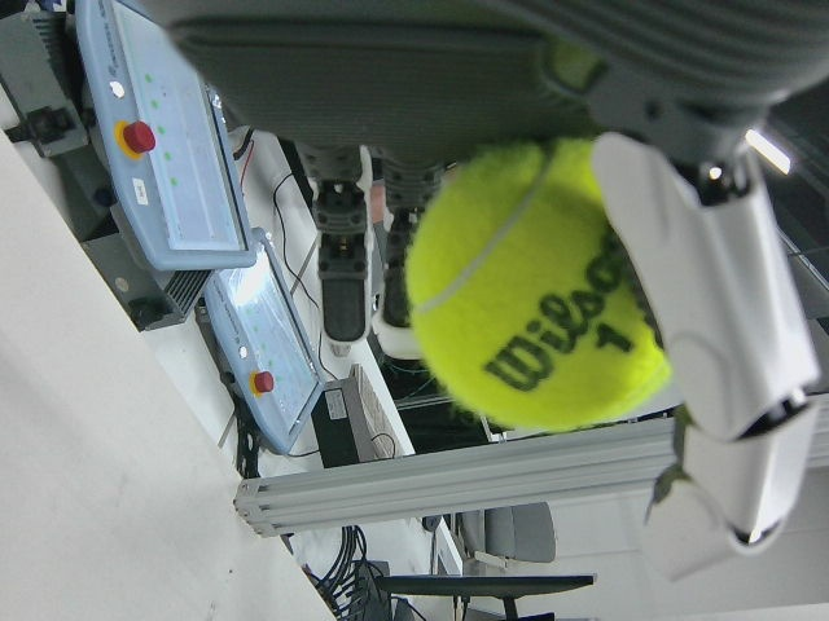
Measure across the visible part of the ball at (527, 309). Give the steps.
True span ≈ 5.1 cm
Endpoints: (474, 156), (569, 430)
Span in the image = √((569 - 474)² + (430 - 156)²) = 290 px
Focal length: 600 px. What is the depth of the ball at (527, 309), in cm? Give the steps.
Depth = focal length × true span / span in the image = 600 × 5.1 / 290 = 10.6 cm
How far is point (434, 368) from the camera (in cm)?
11.3
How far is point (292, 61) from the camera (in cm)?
7.7
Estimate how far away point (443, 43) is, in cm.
7.2
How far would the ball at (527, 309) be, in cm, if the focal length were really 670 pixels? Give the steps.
Depth = focal length × true span / span in the image = 670 × 5.1 / 290 = 11.8 cm
